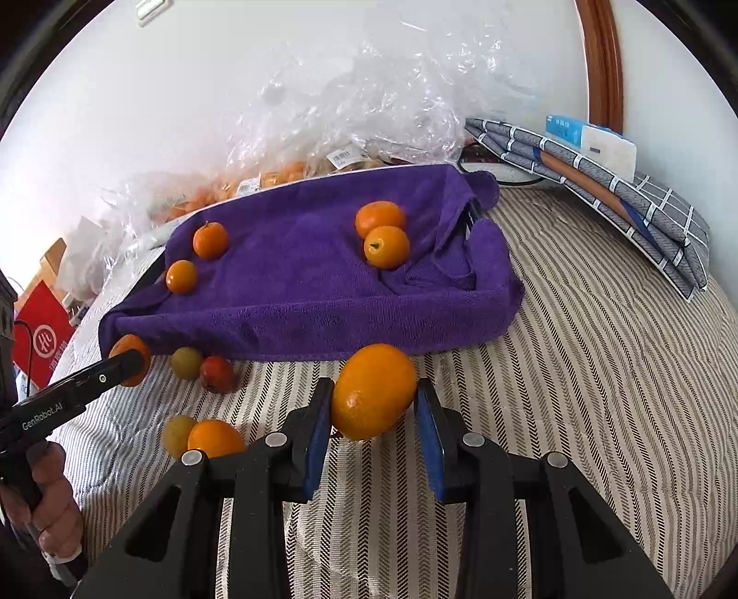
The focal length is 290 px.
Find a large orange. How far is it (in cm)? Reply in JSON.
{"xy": [377, 381], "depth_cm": 10.4}
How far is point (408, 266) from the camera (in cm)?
19.1
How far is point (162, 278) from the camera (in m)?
0.25
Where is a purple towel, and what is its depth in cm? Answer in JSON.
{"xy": [293, 290], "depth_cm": 20.5}
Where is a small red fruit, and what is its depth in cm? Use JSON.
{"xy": [216, 371], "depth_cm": 14.7}
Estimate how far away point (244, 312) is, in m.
0.15
